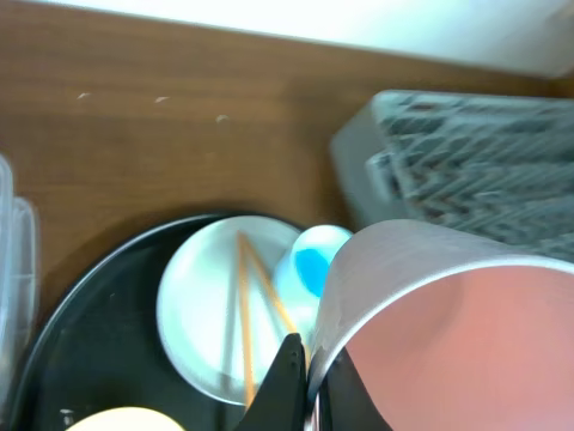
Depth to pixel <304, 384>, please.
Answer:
~0.076 m.
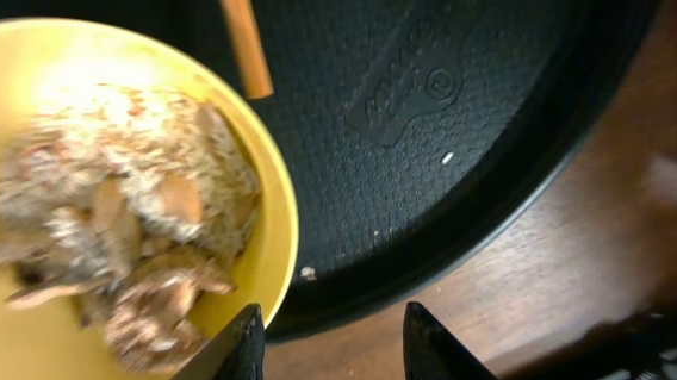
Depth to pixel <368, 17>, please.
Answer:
~0.153 m.
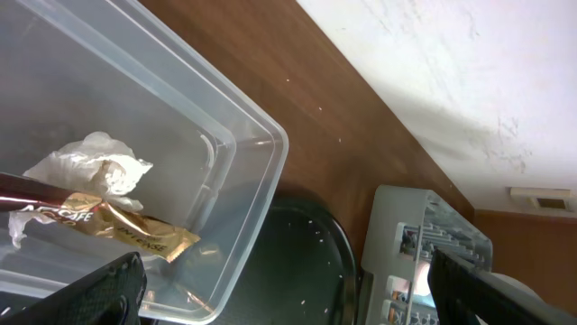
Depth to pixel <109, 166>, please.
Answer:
~0.227 m.
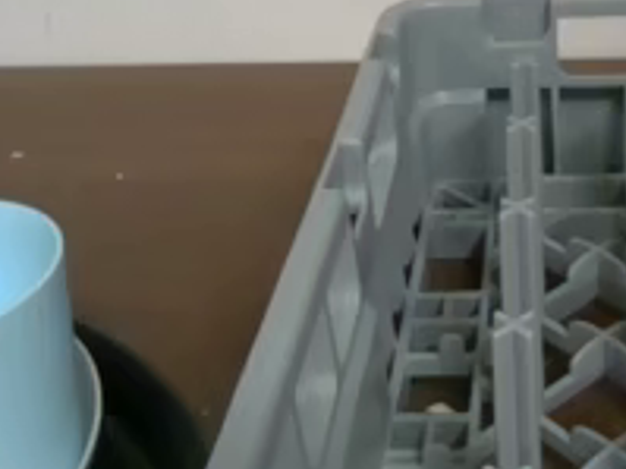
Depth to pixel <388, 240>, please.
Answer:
~0.359 m.
